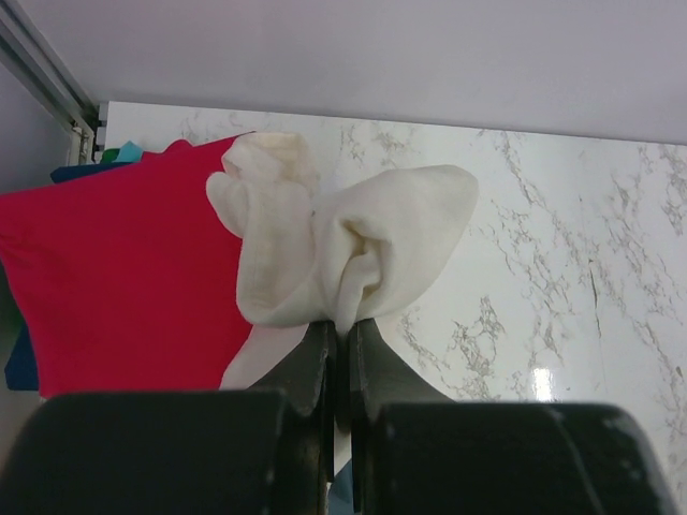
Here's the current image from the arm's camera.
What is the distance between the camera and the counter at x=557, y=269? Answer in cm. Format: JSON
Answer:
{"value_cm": 52.9}
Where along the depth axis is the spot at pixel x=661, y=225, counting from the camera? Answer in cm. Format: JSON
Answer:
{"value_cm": 57.3}
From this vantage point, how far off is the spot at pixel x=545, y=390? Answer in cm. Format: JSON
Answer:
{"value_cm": 49.5}
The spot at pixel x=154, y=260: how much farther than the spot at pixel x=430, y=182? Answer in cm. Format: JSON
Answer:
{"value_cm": 19.0}
